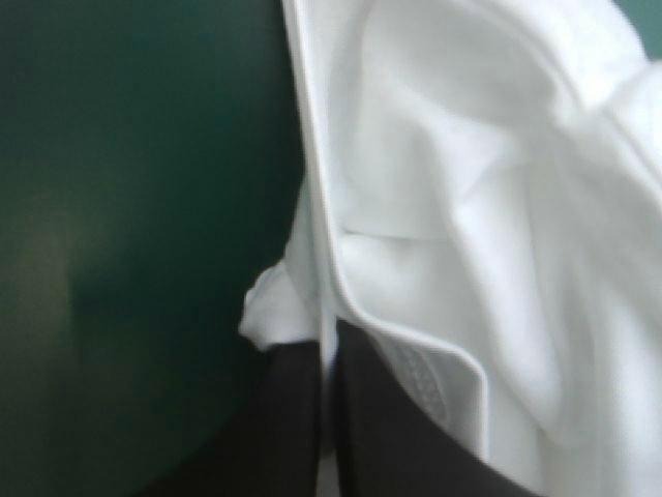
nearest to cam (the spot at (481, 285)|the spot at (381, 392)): the spot at (381, 392)
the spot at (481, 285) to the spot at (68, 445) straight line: 0.100 meters
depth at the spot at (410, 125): 0.107 meters
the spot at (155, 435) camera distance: 0.120 meters
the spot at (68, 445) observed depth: 0.118 meters
